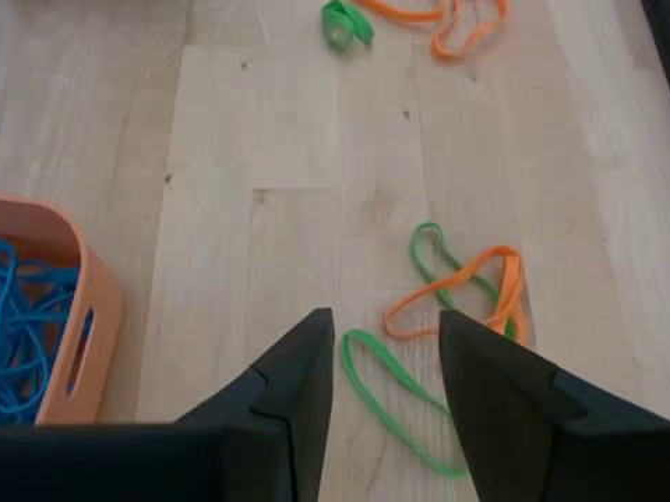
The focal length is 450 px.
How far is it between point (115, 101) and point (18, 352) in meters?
0.15

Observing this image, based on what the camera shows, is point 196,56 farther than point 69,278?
Yes

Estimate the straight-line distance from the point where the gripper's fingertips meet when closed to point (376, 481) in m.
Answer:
0.12

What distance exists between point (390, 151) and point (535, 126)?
0.09 metres

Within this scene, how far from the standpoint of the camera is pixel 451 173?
25.0cm

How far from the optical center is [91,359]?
0.18 meters

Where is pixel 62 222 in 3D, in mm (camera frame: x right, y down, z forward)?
(-103, -11, 171)

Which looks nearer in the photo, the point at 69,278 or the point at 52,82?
the point at 69,278

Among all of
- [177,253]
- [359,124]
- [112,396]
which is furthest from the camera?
[359,124]

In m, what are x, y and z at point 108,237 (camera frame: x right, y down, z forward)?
(-0.114, -0.007, 0.229)

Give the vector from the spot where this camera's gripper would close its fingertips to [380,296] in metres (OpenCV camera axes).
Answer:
(0.010, 0.003, 0.115)

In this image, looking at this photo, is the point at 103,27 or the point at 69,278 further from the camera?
the point at 103,27

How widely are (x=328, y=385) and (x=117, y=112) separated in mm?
227

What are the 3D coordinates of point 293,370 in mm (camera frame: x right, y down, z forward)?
(-7, 19, 73)

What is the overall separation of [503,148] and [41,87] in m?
0.27

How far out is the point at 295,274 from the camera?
226 millimetres

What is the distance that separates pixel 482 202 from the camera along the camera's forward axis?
0.802 feet

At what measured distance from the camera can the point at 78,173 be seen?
241 mm

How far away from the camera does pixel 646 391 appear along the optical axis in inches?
8.33

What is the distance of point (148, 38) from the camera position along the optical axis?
275 millimetres

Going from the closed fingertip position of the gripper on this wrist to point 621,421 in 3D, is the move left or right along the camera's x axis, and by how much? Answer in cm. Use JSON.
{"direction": "right", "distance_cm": 2.5}

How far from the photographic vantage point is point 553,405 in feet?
0.20

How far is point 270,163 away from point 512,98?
0.497ft

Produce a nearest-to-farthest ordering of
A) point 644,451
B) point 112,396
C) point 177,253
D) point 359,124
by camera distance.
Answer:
point 644,451
point 112,396
point 177,253
point 359,124

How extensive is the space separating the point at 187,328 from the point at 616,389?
20.6 cm

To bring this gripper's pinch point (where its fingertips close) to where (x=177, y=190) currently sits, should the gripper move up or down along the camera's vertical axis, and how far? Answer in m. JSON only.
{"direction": "up", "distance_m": 0.051}

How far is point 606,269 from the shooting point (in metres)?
0.23
